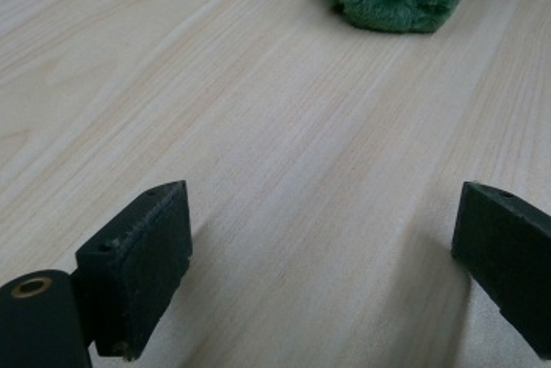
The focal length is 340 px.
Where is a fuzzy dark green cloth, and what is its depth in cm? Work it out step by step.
Location: (393, 11)
Edges: (343, 12), (453, 12)
Size in pixels = 453 - 343 = 110 px
Actual size ≈ 4.5 cm
Distance from the camera = focal length * actual size / size in pixels = 340 * 4.5 / 110 = 13.9 cm
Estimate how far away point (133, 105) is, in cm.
13.0
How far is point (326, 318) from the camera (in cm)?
9.5
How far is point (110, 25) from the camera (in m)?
0.152
